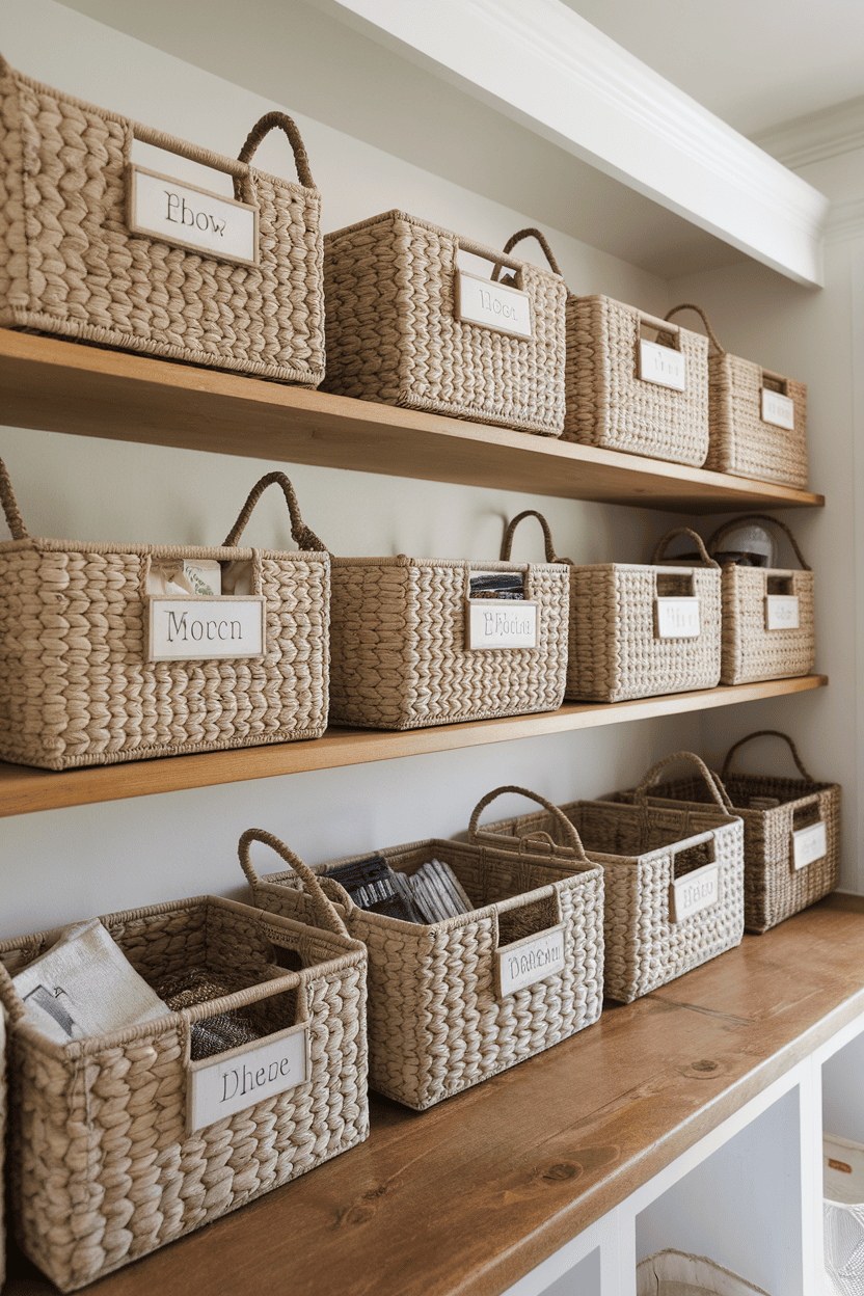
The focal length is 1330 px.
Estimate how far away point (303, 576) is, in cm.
126.8
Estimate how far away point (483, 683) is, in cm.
144.6
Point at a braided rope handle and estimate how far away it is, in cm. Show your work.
Pixel: (301, 871)
Opposite edges: (244, 834), (349, 934)
Size in the image = √((349 - 244)² + (934 - 834)²) = 145 px
True size ≈ 14.2 cm
Depth = focal length × true size / size in the image = 1330 × 14.2 / 145 = 130.2 cm
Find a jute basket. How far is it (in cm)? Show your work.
Pixel: (464, 954)
Opposite edges: (371, 1008), (601, 894)
Size in the image = √((601 - 371)² + (1008 - 894)²) = 257 px
True size ≈ 26.2 cm
Depth = focal length × true size / size in the image = 1330 × 26.2 / 257 = 135.6 cm
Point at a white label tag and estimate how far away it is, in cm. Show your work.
Pixel: (190, 217)
Opposite edges: (129, 191), (257, 244)
Size in the image = √((257 - 129)² + (244 - 191)²) = 139 px
True size ≈ 11.8 cm
Depth = focal length × true size / size in the image = 1330 × 11.8 / 139 = 112.9 cm
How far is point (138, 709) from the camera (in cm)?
113.8
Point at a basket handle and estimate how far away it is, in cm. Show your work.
Pixel: (540, 801)
Opposite edges: (475, 810), (577, 834)
Size in the image = √((577 - 475)² + (834 - 810)²) = 105 px
True size ≈ 12.5 cm
Depth = focal length × true size / size in the image = 1330 × 12.5 / 105 = 158.3 cm
